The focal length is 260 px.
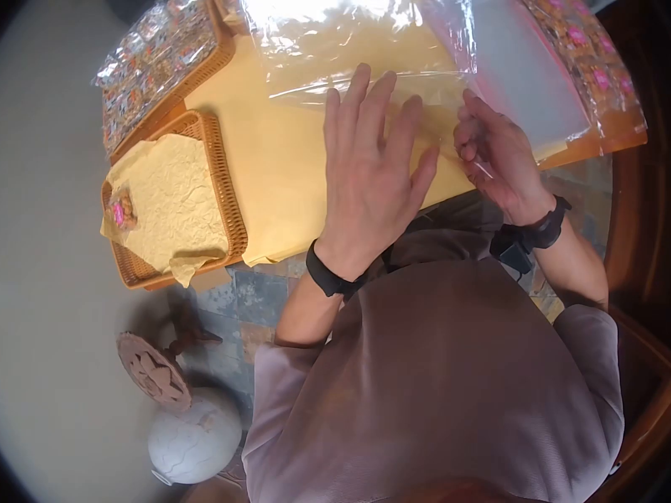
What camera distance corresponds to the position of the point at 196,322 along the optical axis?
139.3cm

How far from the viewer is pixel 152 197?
1.260 ft

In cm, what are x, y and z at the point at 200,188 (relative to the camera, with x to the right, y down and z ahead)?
(-21.7, -10.0, 36.6)

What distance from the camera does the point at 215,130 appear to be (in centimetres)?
33.6

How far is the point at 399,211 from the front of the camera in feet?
0.665

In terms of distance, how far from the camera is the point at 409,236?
518mm

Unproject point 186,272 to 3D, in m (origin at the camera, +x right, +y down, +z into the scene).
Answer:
(-0.231, 0.034, 0.352)

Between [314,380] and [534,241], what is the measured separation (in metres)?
0.295

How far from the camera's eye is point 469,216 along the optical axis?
0.523 m

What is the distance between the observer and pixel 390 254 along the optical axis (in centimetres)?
49.6

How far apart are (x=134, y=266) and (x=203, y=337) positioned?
1147mm

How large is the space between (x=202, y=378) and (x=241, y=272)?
0.960 m

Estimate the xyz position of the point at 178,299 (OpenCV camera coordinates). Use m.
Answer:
(-0.963, 0.301, 1.357)

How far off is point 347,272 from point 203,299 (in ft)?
4.512

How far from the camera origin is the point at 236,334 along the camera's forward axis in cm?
135.7

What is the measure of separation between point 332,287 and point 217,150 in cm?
26.9

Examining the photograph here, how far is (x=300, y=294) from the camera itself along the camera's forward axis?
0.955 feet
